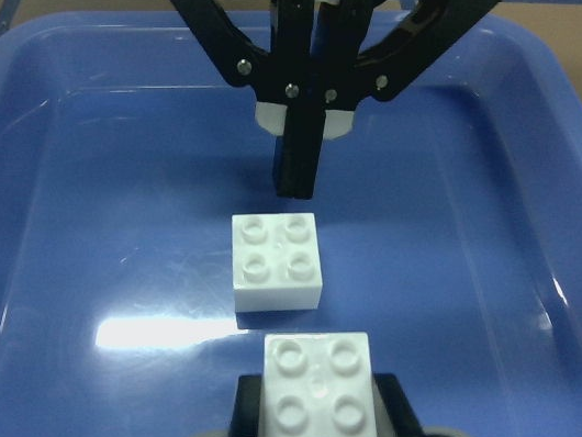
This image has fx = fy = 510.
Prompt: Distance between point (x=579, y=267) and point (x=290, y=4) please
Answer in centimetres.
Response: 14.9

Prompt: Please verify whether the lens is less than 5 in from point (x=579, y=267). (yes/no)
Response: No

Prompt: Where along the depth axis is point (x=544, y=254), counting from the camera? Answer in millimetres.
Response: 216

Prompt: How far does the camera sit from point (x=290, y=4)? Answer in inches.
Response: 6.1

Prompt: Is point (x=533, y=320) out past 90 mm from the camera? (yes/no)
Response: Yes

